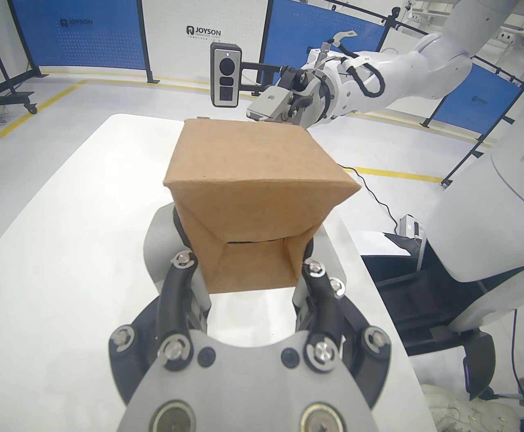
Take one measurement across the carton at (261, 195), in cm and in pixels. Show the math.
Physical size ~ 10.2 cm
Endpoints: (257, 289), (265, 122)
Size in pixels = sqrt((265 - 257)**2 + (289 - 122)**2) = 167 px
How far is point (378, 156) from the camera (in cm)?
204.7
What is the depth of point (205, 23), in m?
2.106
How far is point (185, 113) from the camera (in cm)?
204.6
